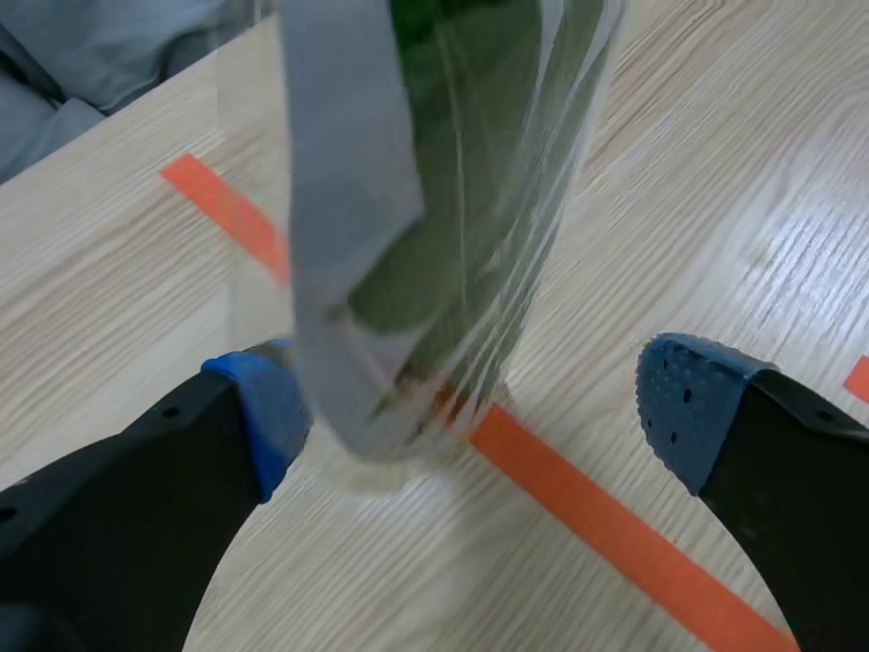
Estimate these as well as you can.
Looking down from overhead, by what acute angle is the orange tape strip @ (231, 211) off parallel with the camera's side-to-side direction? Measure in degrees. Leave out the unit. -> 44
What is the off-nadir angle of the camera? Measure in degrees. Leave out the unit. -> 29
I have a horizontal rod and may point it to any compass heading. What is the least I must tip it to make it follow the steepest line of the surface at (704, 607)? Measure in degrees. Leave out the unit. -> 0
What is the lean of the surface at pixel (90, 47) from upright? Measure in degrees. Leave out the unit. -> 20
